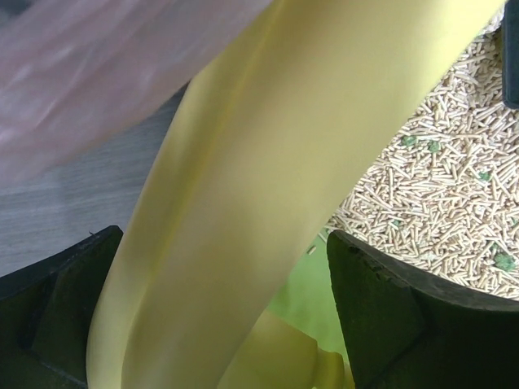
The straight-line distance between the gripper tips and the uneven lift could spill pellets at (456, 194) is 11.3 cm.
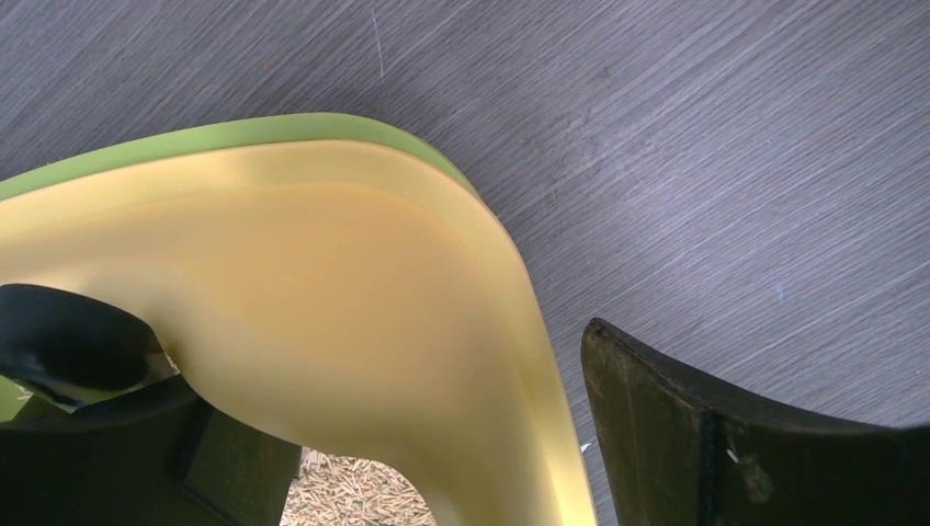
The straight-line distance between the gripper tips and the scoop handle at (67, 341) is 9.4 cm.
